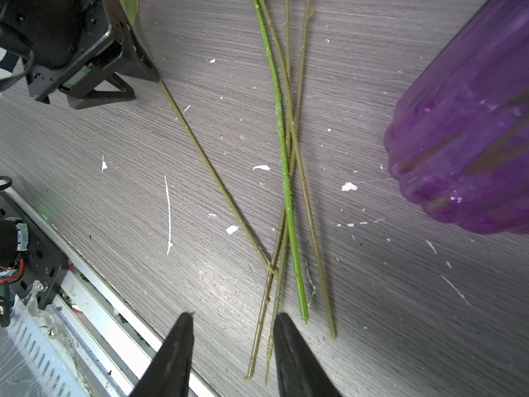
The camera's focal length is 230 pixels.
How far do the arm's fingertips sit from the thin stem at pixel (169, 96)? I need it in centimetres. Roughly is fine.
Approximately 25 cm.
